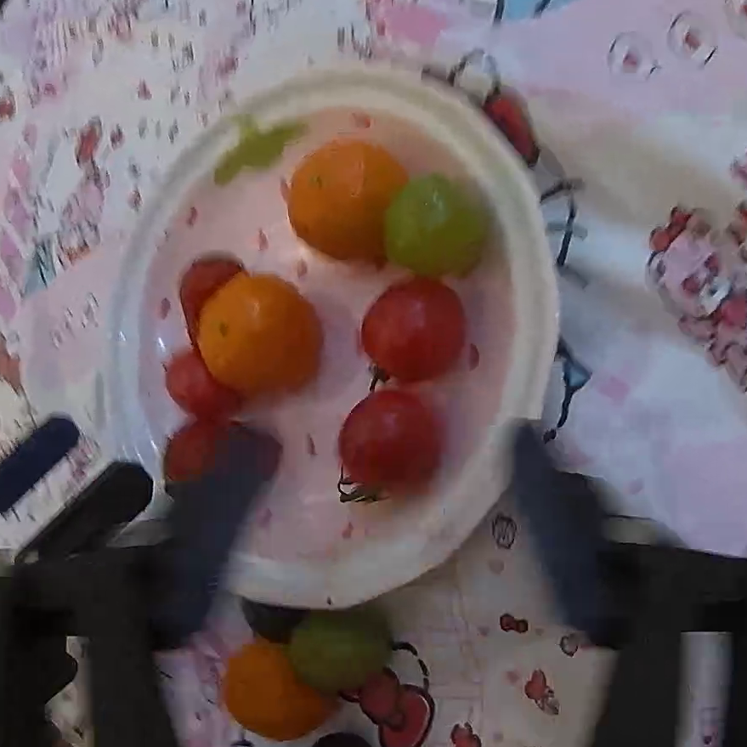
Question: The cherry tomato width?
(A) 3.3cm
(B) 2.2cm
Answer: A

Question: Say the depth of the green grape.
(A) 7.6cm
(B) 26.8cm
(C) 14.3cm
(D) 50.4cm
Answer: C

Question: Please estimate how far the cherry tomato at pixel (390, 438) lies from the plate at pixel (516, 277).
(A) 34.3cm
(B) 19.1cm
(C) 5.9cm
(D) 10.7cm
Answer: C

